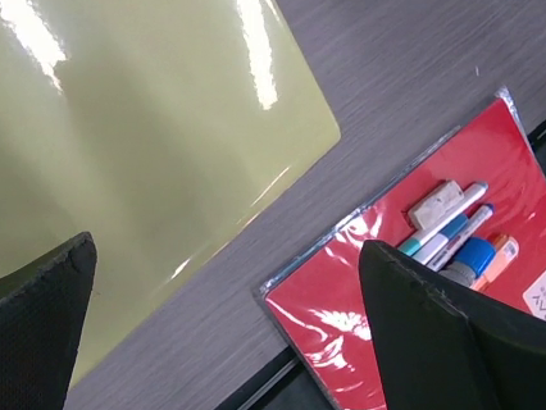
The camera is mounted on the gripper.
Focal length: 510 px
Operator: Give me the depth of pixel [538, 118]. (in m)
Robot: 0.538 m
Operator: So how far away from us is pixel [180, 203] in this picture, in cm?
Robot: 17.3 cm
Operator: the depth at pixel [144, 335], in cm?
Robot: 38.0 cm
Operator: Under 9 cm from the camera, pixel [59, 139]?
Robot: no
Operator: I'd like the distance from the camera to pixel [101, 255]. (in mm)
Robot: 161 mm
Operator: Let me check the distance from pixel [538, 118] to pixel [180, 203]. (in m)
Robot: 0.488 m
